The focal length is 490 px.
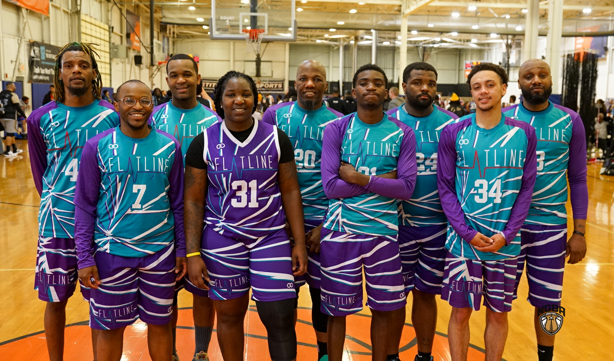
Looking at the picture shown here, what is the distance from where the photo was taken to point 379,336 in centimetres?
256

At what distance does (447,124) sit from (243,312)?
1.48 m

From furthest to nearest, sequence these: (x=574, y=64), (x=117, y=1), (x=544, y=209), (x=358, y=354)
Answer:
(x=117, y=1), (x=574, y=64), (x=358, y=354), (x=544, y=209)

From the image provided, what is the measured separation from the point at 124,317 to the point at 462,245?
5.61 feet

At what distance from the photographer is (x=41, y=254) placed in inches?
101

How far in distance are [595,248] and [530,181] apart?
13.4 feet

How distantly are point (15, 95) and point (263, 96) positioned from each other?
44.0ft

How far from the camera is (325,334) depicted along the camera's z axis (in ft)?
9.84

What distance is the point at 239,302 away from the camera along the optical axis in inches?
96.0

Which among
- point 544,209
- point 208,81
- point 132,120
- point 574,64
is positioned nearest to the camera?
point 132,120

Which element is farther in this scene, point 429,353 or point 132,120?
point 429,353

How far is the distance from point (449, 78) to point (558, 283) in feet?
102

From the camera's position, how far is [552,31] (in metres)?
12.2

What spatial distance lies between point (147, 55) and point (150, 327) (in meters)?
23.2

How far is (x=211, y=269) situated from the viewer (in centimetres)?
240

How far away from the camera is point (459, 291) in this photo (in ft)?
8.34

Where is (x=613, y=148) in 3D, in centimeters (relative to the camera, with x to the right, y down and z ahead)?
(698, -72, 1124)

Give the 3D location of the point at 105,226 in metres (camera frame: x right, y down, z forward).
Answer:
(-0.94, 0.22, 2.31)

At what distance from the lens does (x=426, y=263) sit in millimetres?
2809

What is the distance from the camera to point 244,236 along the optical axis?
2.36 metres

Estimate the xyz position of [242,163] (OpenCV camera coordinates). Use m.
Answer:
(-0.31, -0.08, 2.35)

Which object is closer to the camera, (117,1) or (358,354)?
(358,354)

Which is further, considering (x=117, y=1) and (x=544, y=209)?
(x=117, y=1)
